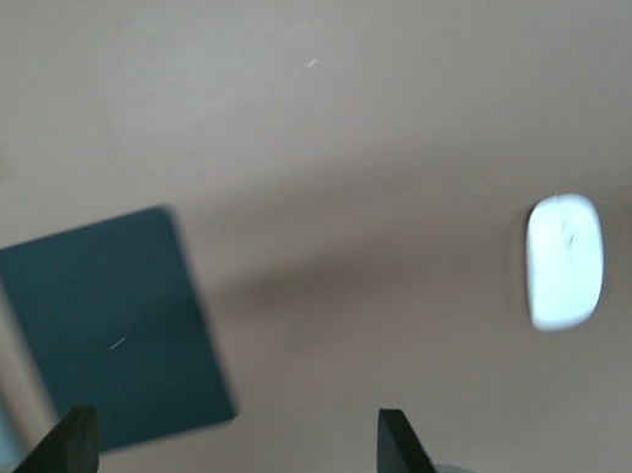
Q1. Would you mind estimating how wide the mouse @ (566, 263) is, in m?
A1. That'd be about 0.068 m.

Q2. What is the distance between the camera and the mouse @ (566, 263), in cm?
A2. About 40.3 cm from the camera.

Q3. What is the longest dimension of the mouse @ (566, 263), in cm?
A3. Estimated 12.3 cm.

